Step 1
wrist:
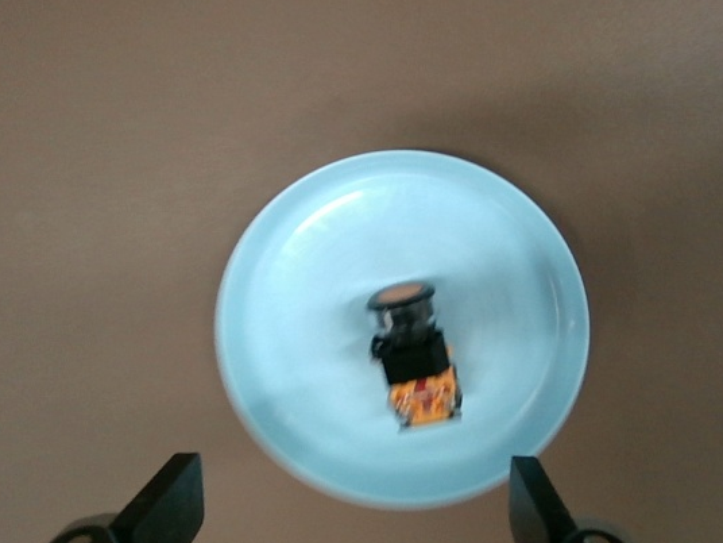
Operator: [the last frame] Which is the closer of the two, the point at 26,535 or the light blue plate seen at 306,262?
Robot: the light blue plate seen at 306,262
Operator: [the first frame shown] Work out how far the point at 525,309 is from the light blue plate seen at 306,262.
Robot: about 11.2 cm
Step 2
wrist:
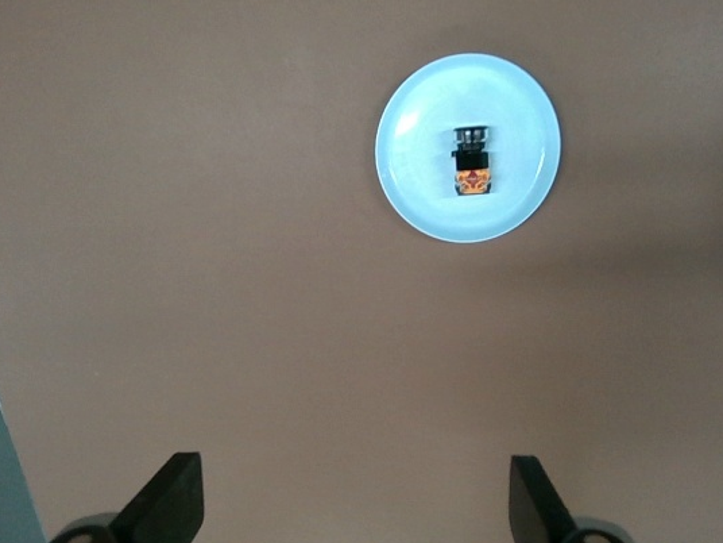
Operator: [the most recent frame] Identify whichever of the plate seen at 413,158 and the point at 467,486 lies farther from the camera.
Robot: the point at 467,486
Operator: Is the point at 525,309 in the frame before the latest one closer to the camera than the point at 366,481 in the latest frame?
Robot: yes
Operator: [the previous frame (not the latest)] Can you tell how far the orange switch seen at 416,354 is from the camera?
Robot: about 24.5 cm
